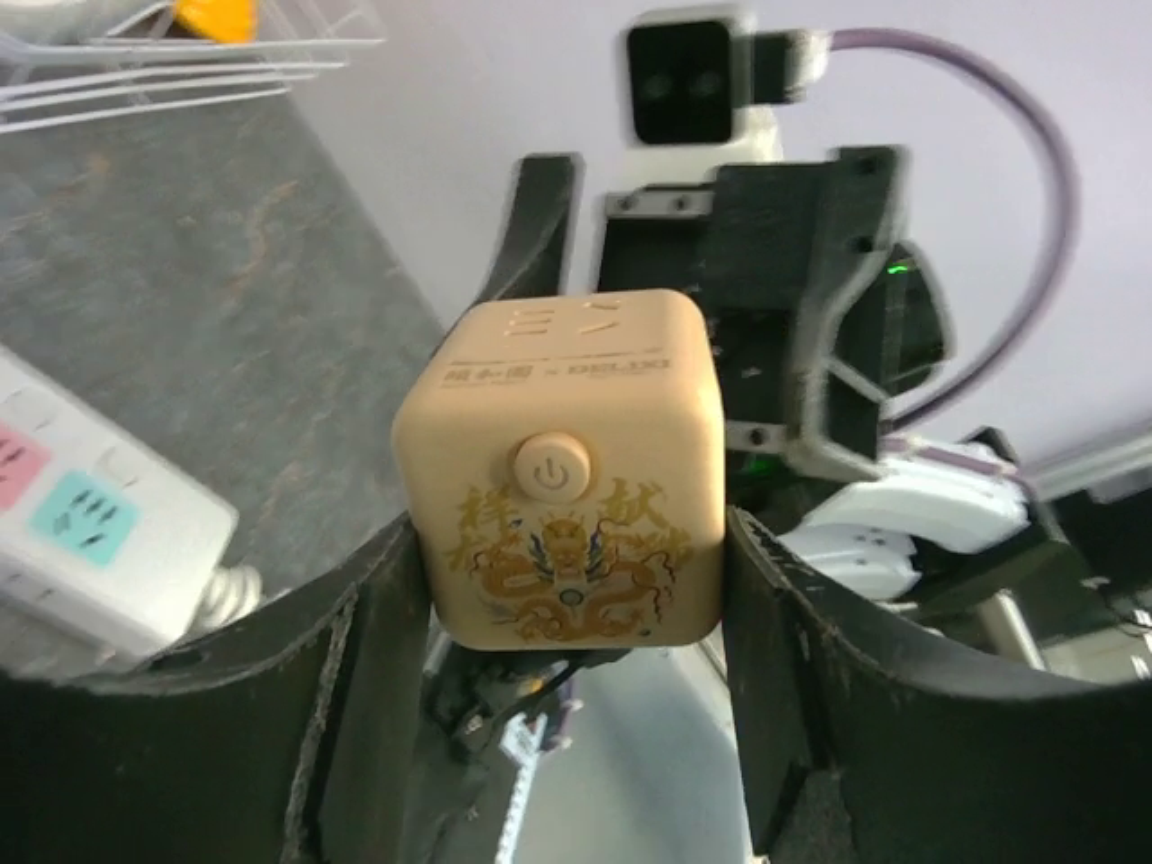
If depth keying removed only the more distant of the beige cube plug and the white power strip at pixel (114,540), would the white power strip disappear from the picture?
Yes

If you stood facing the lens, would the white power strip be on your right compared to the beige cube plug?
Yes

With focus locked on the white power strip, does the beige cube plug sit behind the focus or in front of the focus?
In front of the focus

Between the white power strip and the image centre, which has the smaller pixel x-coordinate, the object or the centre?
The object

